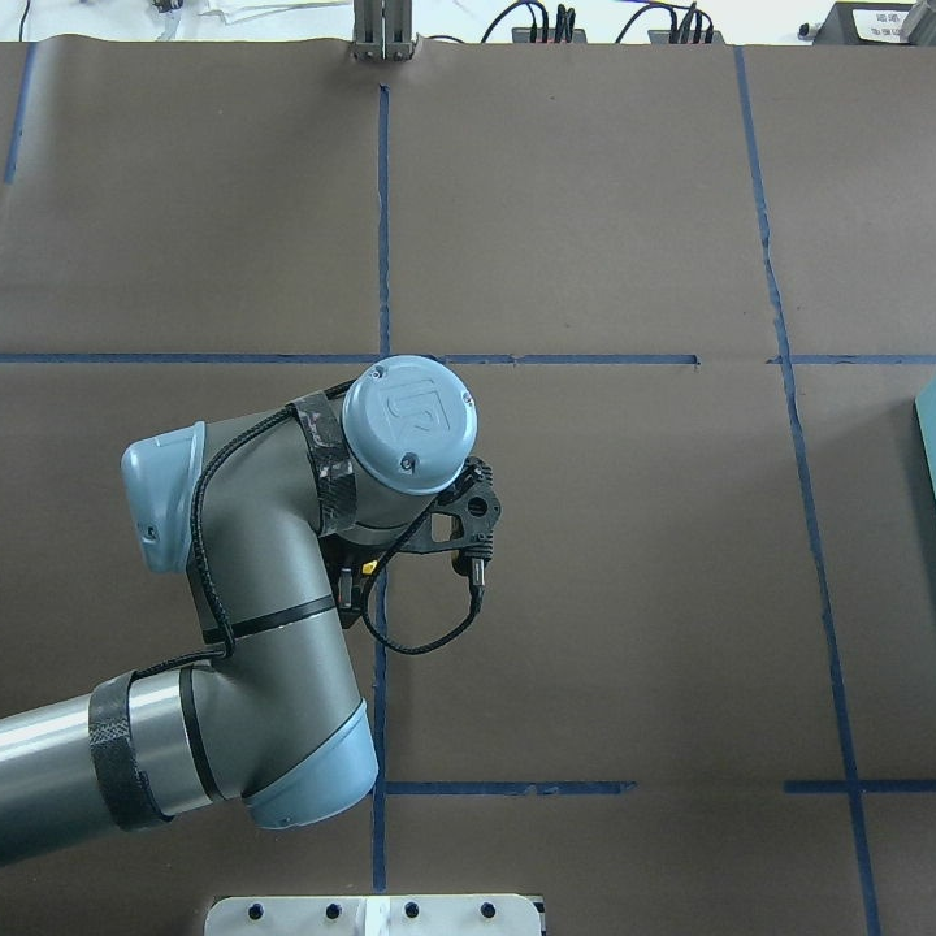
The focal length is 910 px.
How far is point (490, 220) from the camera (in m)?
0.961
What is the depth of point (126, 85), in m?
1.021
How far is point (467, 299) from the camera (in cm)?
92.8
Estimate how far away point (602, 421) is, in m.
0.880
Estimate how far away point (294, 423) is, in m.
0.503
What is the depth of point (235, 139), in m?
0.990
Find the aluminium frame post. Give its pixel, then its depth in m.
(368, 22), 0.986 m
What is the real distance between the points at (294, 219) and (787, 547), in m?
0.587
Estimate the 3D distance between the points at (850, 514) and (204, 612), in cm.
63.5
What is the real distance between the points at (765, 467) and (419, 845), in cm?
46.7
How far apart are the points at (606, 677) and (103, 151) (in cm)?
74.9
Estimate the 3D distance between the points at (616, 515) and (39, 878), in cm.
57.9
